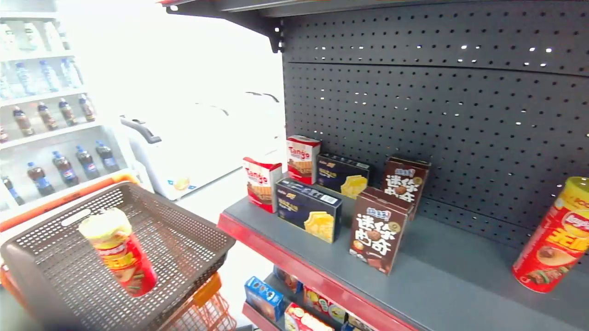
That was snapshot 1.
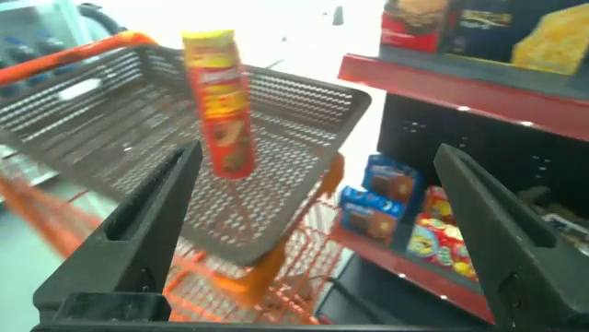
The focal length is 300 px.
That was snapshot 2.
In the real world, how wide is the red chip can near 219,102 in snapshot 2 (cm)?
Approximately 6.2 centimeters.
